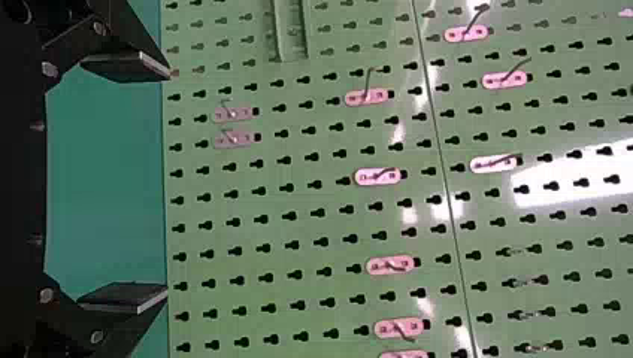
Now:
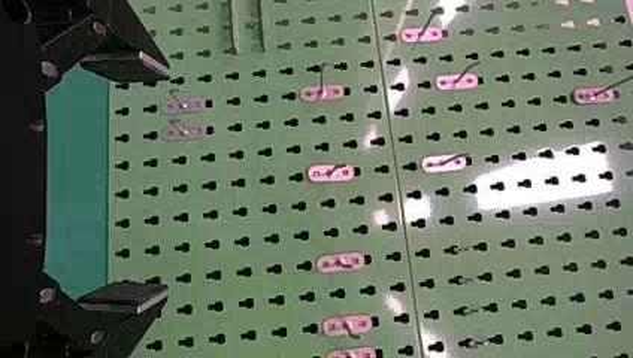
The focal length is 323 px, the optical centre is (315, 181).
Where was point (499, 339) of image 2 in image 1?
[558, 344]
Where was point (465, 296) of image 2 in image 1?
[519, 299]
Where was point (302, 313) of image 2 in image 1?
[352, 316]
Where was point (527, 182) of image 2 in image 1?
[584, 181]
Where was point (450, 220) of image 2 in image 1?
[501, 221]
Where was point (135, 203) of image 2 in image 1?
[189, 209]
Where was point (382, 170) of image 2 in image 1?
[429, 172]
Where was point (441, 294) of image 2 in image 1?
[494, 297]
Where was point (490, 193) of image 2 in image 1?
[543, 193]
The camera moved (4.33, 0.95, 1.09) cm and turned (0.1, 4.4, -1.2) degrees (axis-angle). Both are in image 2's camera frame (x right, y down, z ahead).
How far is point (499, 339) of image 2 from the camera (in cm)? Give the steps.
Same point in image 1: (558, 344)
Lens distortion: small
Corrected for the turn = (558, 344) rotated by (-0.1, -4.4, 1.2) degrees = (518, 341)
Parallax in x = 518 - 499 = 19 px
Pixels from centre = 518 - 315 = 203 px
Depth = (focal length * move right - pixels from centre * move ahead) / parallax = (323 * 4.33 - 203 * 1.09) / 19 = (1398.59 - 221.27) / 19 = 1177.32 / 19 = 62.0 cm
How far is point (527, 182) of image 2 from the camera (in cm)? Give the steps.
Same point in image 1: (584, 181)
Lens distortion: small
Corrected for the turn = (584, 181) rotated by (-0.1, -4.4, 1.2) degrees = (544, 187)
Parallax in x = 544 - 527 = 17 px
Pixels from centre = 544 - 315 = 229 px
Depth = (focal length * move right - pixels from centre * move ahead) / parallax = (323 * 4.33 - 229 * 1.09) / 17 = (1398.59 - 249.61) / 17 = 1148.98 / 17 = 67.6 cm
